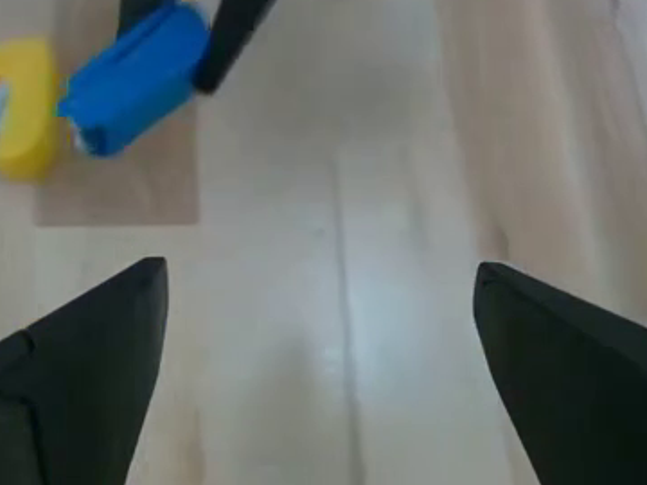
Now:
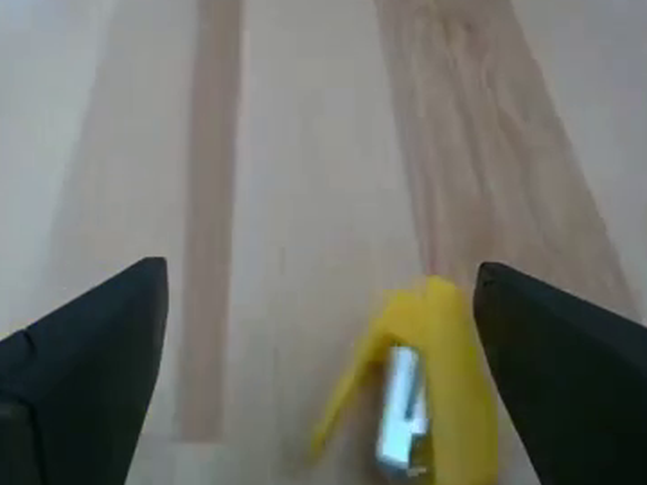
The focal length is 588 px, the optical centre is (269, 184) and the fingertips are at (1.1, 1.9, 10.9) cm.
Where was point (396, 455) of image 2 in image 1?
out of view
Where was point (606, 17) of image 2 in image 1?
out of view
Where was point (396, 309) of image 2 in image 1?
[0, 54]
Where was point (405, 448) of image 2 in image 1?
out of view
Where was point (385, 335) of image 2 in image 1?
out of view
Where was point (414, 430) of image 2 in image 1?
out of view
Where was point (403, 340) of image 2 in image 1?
[1, 76]
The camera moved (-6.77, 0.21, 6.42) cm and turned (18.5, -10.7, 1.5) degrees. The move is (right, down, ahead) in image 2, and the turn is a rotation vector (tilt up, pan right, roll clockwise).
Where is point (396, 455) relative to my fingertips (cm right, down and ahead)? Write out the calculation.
Match in image 1: out of view, so can't triangulate
Estimated depth ≈ 9.9 cm
Right of the camera = (x - centre x) * depth / focal length = (396 - 269) * 9.9 / 588 = 2.1 cm
Down from the camera = (y - centre y) * depth / focal length = (455 - 184) * 9.9 / 588 = 4.6 cm
From the fingertips = (right, down, depth) - fingertips = (2.1, 4.6, 9.9) - (1.1, 1.9, 10.9) = (1.0, 2.7, -1.0) cm
Would closing now pinch that exact spot? no
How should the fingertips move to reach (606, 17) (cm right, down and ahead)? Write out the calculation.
Match in image 1: out of view, so can't triangulate
Estimated depth ≈ 19.1 cm
Right of the camera ≈ 11.1 cm
Down from the camera ≈ -5.5 cm
From the fingertips = (right, down, depth) - fingertips = (11.1, -5.5, 19.1) - (1.1, 1.9, 10.9) = (10.0, -7.4, 8.2) cm
Would closing now pinch that exact spot? no
